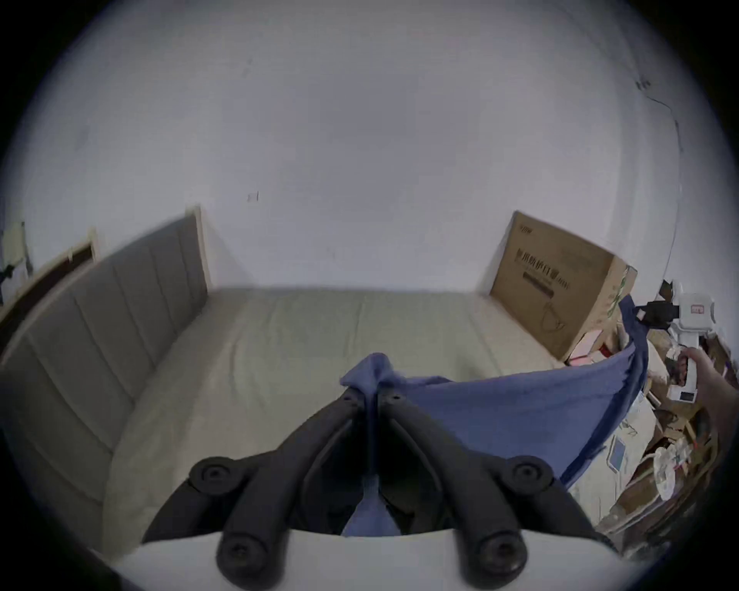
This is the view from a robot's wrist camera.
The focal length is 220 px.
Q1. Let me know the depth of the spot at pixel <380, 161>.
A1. About 76.4 cm.

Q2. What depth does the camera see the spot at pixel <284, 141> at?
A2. About 66.0 cm.

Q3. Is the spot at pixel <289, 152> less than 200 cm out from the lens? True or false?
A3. True.

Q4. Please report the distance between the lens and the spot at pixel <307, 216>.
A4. About 82.9 cm.

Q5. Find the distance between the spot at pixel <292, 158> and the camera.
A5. About 70.2 cm.

